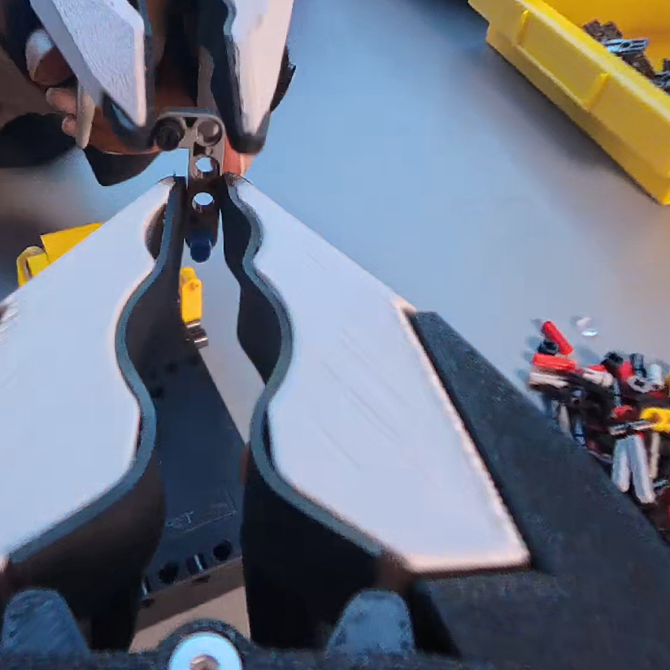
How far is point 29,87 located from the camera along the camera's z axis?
25.8 cm

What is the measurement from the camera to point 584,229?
1.160ft

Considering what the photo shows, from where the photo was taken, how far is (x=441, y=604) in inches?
2.65

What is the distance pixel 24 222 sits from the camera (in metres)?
0.284

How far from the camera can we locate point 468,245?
1.087 feet

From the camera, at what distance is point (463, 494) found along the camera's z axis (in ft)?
0.251

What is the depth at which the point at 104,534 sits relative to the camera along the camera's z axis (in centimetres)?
6.8

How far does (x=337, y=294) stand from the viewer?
0.100m

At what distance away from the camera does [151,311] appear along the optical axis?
9.7 centimetres
